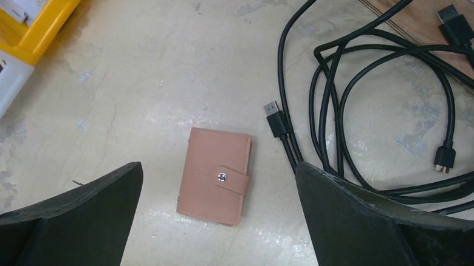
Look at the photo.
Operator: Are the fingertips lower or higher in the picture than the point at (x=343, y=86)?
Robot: lower
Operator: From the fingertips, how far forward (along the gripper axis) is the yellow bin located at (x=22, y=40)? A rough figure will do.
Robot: 9 inches
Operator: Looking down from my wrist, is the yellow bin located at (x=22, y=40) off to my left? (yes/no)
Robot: yes
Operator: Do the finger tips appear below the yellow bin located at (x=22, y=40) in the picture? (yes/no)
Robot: yes
